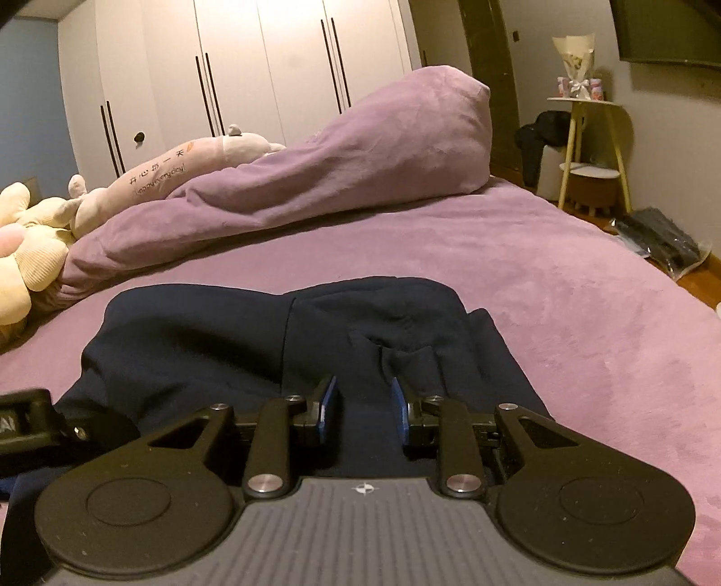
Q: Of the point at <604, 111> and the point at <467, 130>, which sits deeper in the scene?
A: The point at <604, 111>.
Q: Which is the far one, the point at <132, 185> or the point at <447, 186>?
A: The point at <132, 185>.
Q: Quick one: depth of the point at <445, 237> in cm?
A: Around 40.0 centimetres.
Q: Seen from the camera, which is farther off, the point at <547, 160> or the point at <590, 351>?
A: The point at <547, 160>.
